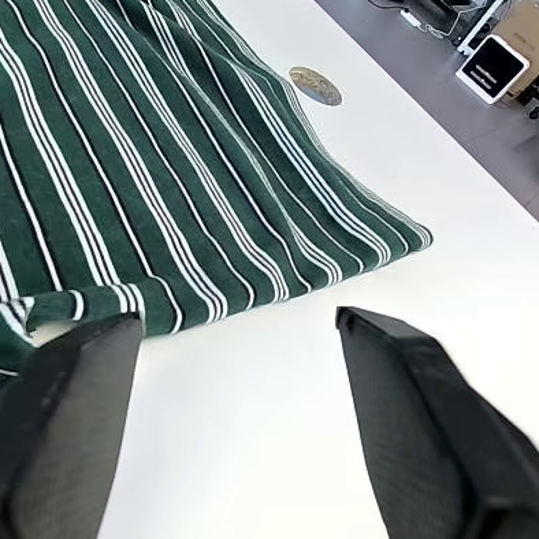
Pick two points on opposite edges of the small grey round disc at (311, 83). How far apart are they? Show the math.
True size ≈ 5.5 cm
Opposite edges: (290, 69), (341, 103)
Size in pixels = √((341 - 290)² + (103 - 69)²) = 61 px
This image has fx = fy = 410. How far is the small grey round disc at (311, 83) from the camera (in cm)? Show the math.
Depth = focal length · true size / size in pixels = 410 · 5.5 / 61 = 37.0 cm
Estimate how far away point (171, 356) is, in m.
0.167
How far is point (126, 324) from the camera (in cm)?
9.2
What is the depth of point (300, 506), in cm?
15.5
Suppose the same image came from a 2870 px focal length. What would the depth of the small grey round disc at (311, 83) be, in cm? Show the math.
Depth = focal length · true size / size in pixels = 2870 · 5.5 / 61 = 258.8 cm
